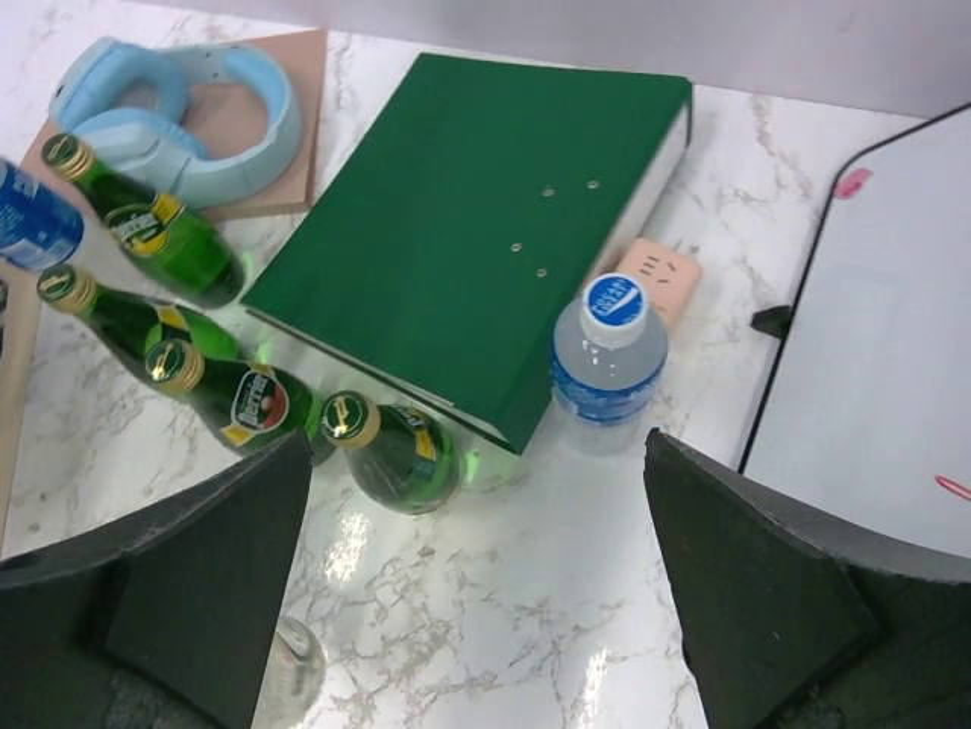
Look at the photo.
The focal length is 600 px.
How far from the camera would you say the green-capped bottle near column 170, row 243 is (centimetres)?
Maybe 45.3 centimetres.
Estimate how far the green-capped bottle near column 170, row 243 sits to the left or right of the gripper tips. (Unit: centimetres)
Approximately 23.7 centimetres left.
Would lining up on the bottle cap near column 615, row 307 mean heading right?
Yes.
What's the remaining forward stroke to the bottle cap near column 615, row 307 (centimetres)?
It's 11.2 centimetres.
